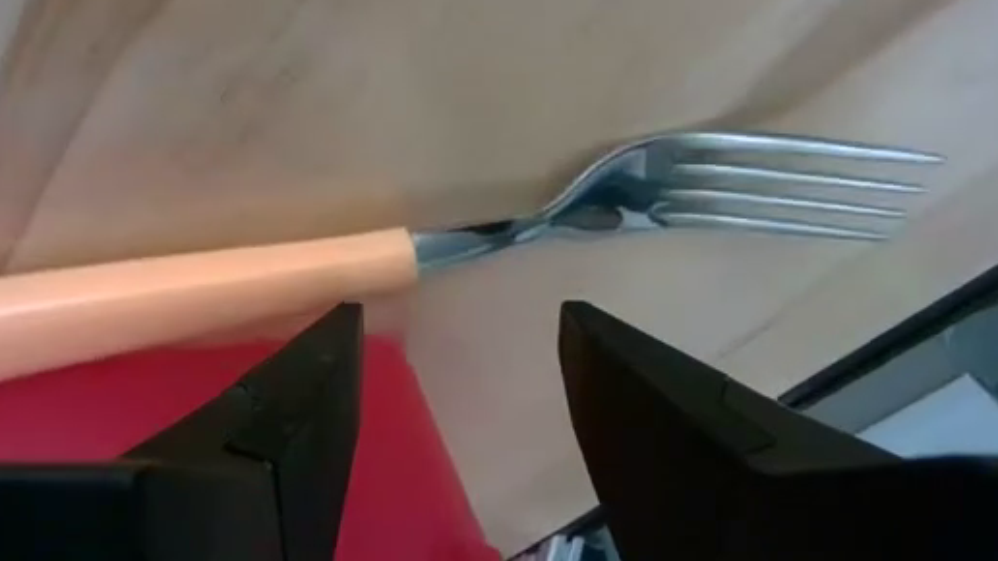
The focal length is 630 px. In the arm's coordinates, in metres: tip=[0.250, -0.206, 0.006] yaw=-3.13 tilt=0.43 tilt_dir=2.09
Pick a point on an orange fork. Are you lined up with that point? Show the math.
Orange fork: at (366, 265)
Going straight down, the gripper lands at: (441, 259)
Gap right in the image ≈ -0.015 m
Gap up in the image ≈ 0.003 m
Image right, in the arm's axes = (cos(yaw), sin(yaw)) = (cos(-3.13), sin(-3.13)) = (-1.000, -0.012)
Image up, in the arm's axes = (-sin(yaw), cos(yaw)) = (0.012, -1.000)
Move = gap right × image right + gap up × image up = -0.015 × (-1.000, -0.012) + 0.003 × (0.012, -1.000) = (0.015, -0.003) m
Target = tip + move = (0.250, -0.206) + (0.015, -0.003) = (0.265, -0.209) m
Distance to move = √(0.015² + (-0.003)²) = 0.015 m
Lined up (within 0.02 m)? 0.015 < 0.02, so yes
